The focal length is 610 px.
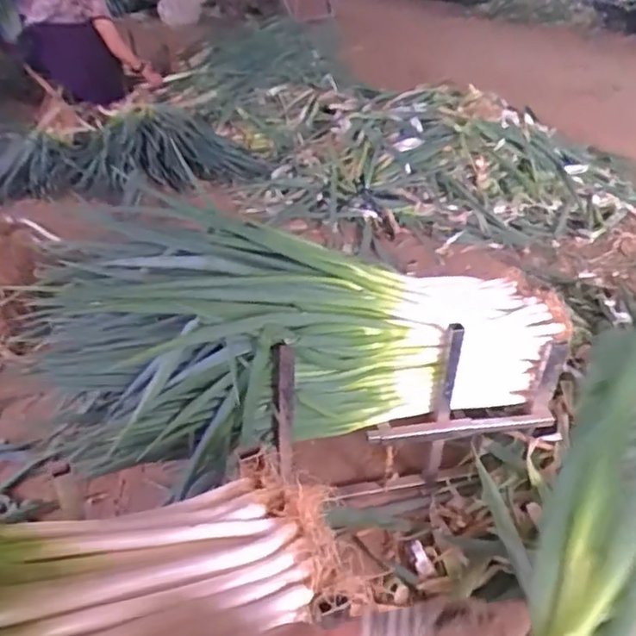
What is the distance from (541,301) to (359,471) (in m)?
0.517

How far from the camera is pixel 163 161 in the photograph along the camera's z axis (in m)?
2.098

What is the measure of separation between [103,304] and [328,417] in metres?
0.427

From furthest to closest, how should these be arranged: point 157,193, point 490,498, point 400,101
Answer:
point 400,101
point 157,193
point 490,498

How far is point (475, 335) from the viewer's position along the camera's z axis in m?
1.182

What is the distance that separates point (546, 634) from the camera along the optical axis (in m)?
0.355

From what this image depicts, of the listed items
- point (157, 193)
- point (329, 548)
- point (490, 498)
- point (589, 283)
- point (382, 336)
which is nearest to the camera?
point (329, 548)

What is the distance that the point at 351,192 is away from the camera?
90.29 inches

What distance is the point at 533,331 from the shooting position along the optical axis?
1.154 m

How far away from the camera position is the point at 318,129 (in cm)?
252.8

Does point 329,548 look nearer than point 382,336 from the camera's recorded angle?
Yes

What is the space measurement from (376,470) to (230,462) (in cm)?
38.6

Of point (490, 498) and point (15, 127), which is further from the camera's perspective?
point (15, 127)

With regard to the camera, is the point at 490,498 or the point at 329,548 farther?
the point at 490,498

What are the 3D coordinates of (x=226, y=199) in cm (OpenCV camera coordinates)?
(-34.1, -44.1, 225.0)

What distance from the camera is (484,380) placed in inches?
47.55

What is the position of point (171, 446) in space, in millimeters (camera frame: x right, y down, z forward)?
(-243, 214, 1005)

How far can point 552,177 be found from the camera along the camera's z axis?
2.356 meters

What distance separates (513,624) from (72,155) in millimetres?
2053

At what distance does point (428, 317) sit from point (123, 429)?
1.820ft

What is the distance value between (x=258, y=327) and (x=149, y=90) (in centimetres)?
194.5

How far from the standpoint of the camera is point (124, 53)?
7.372 feet

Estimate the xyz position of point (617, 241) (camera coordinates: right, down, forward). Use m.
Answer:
(1.073, -0.273, 2.168)
